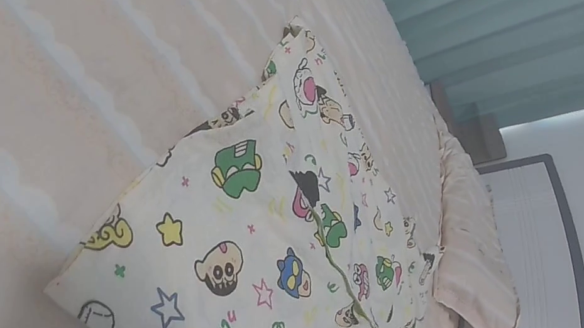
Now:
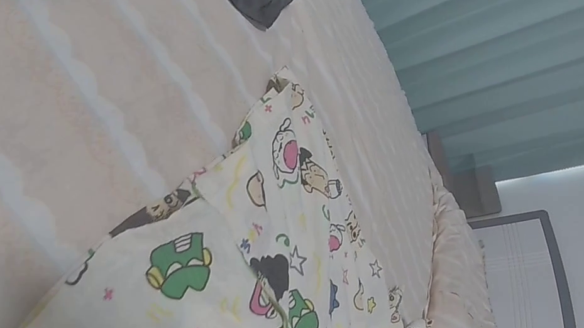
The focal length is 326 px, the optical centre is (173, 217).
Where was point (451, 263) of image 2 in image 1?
[460, 203]
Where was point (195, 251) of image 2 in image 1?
[249, 156]
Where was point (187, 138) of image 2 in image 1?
[227, 72]
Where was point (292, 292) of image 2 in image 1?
[322, 205]
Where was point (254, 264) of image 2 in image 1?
[292, 174]
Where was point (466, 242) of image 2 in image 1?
[474, 185]
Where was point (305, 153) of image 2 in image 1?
[320, 89]
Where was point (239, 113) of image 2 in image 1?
[264, 54]
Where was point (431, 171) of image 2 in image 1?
[436, 118]
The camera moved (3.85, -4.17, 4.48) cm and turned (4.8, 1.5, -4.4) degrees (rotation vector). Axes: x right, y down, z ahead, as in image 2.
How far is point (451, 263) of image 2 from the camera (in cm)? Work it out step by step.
Match in image 1: (460, 203)
Lens distortion: too large to triangulate
Depth ≈ 71.6 cm
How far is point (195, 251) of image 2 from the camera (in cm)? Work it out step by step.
Match in image 1: (249, 156)
Lens distortion: small
Corrected for the turn = (249, 156) rotated by (-4.8, -1.5, 4.4) degrees = (243, 190)
Shift in y = 190 - 251 = -61 px
Pixels from centre = 190 - 217 = -27 px
Depth = (focal length · move down - pixels from centre · move ahead) / shift = (326 · (-4.17) - (-27) · 4.48) / (-61) = (-1359.42 - (-120.96)) / (-61) = -1238.46 / (-61) = 20.3 cm
